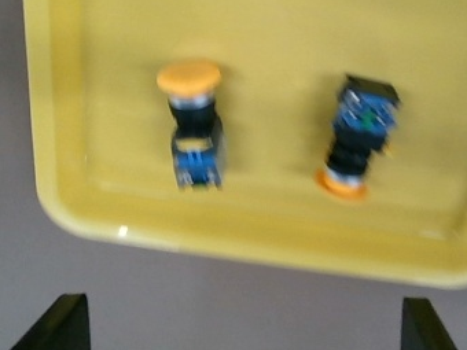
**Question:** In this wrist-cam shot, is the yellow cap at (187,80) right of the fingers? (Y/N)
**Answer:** N

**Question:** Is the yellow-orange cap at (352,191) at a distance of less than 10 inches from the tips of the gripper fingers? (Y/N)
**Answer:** Y

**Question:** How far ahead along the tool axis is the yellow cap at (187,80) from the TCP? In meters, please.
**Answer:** 0.172 meters

